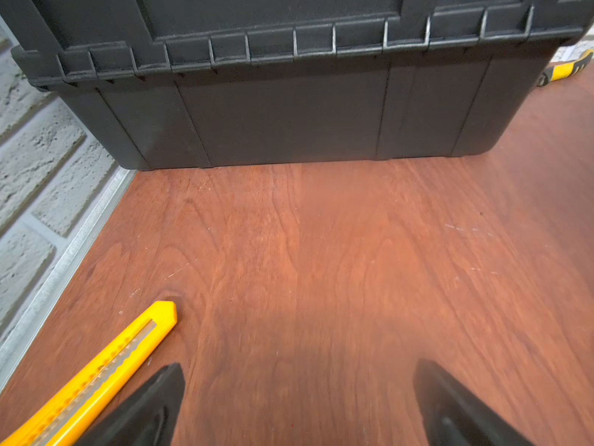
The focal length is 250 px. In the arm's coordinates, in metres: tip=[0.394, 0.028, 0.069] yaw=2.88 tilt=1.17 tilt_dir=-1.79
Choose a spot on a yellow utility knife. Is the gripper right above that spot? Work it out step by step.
Yellow utility knife: pixel (104, 370)
Going straight down, the gripper lands at: (314, 400)
Gap right in the picture ≈ -0.131 m
Gap up in the picture ≈ 0.016 m
Picture right, in the arm's axes = (cos(yaw), sin(yaw)) = (cos(2.88), sin(2.88)) = (-0.966, 0.259)
Picture up, in the arm's axes = (-sin(yaw), cos(yaw)) = (-0.259, -0.966)
Move = gap right × picture right + gap up × picture up = -0.131 × (-0.966, 0.259) + 0.016 × (-0.259, -0.966) = (0.122, -0.049) m
Target = tip + move = (0.394, 0.028) + (0.122, -0.049) = (0.516, -0.021) m
Length of the move = √(0.122² + (-0.049)²) = 0.131 m
Lined up (within 0.02 m)? 0.131 ≥ 0.02, so no
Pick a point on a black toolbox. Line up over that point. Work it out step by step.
Black toolbox: pixel (296, 97)
Going straight down, the gripper lands at: (314, 400)
Gap right in the picture ≈ -0.001 m
Gap up in the picture ≈ 0.188 m
Picture right, in the arm's axes = (cos(yaw), sin(yaw)) = (cos(2.88), sin(2.88)) = (-0.966, 0.259)
Picture up, in the arm's axes = (-sin(yaw), cos(yaw)) = (-0.259, -0.966)
Move = gap right × picture right + gap up × picture up = -0.001 × (-0.966, 0.259) + 0.188 × (-0.259, -0.966) = (-0.048, -0.182) m
Target = tip + move = (0.394, 0.028) + (-0.048, -0.182) = (0.346, -0.154) m
Length of the move = √((-0.048)² + (-0.182)²) = 0.188 m
Lined up already (within 0.02 m)? 0.188 ≥ 0.02, so no
